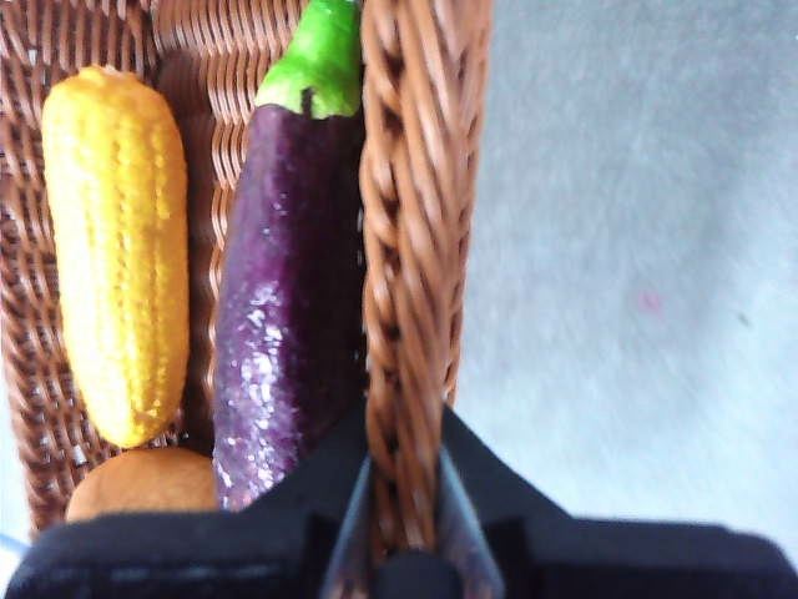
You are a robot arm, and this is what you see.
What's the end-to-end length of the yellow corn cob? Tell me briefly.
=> Looks like 126 millimeters.
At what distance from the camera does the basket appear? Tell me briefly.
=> Roughly 192 millimeters from the viewpoint.
